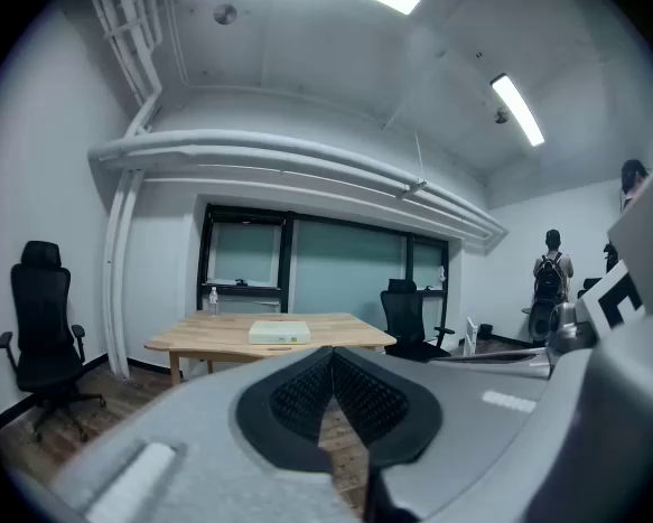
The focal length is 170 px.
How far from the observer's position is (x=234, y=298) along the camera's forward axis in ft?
5.498

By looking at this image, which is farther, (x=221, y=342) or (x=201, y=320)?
(x=201, y=320)

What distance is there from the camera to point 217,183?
4.533ft

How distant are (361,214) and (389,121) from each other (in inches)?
55.28

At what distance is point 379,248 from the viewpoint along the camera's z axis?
2.225 m

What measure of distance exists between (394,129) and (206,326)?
3078 mm

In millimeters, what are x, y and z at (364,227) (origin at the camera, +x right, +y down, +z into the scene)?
(492, -439, 2136)

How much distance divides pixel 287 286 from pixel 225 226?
952 mm

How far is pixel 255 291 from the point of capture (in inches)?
66.81

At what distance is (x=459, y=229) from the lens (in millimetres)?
2346

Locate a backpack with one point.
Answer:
(551, 276)

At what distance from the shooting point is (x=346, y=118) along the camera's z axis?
174.0 cm

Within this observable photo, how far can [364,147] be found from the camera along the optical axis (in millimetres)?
1791

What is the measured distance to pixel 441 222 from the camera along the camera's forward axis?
2.187 meters

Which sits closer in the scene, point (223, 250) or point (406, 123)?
point (223, 250)

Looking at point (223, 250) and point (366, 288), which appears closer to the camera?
point (223, 250)

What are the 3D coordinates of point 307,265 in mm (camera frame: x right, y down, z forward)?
(-220, 51, 1933)

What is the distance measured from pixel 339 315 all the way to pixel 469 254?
2.598 m
